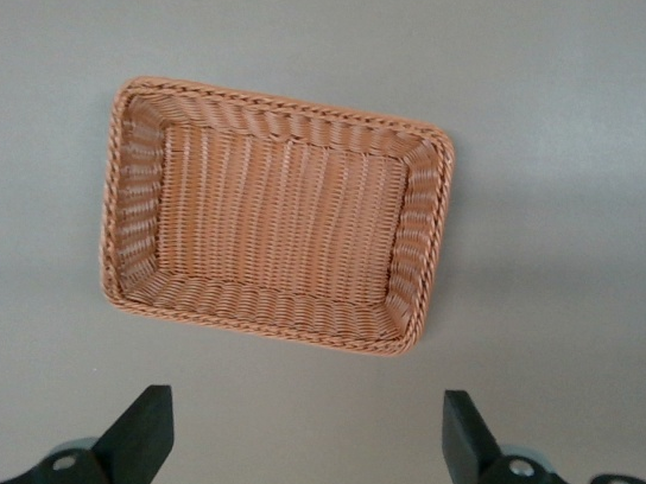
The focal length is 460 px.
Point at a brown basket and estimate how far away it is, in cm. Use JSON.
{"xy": [266, 215], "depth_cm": 52.9}
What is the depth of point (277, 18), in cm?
49.7
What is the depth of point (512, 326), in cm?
54.9
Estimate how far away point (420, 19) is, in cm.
49.6
